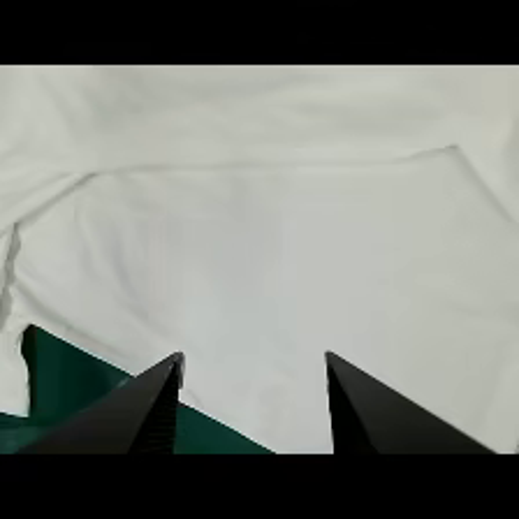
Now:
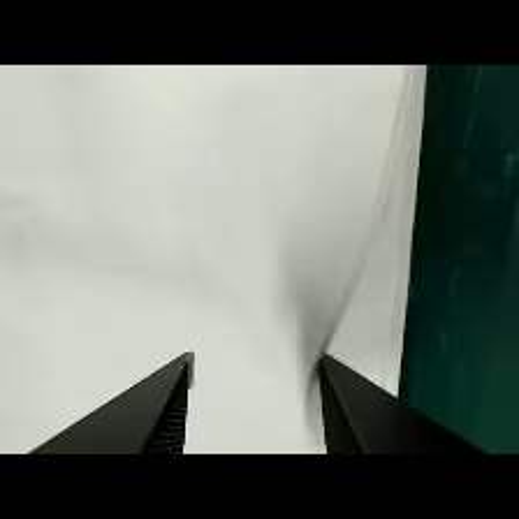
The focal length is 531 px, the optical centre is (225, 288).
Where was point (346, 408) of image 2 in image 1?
on the gripper
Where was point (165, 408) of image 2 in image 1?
on the gripper
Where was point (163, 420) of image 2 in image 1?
on the gripper
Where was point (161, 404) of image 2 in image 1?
on the gripper
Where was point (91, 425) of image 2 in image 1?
on the gripper
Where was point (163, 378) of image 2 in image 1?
on the gripper
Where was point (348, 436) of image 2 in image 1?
on the gripper
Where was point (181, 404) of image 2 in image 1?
on the gripper
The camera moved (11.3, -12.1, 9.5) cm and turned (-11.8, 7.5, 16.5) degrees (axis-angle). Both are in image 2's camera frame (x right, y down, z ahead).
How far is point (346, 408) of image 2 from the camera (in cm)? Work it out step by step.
Match in image 1: it moves with the camera, so can't triangulate
Depth ≈ 13.7 cm
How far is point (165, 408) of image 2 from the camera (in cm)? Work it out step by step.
Match in image 1: it moves with the camera, so can't triangulate
Depth ≈ 13.5 cm
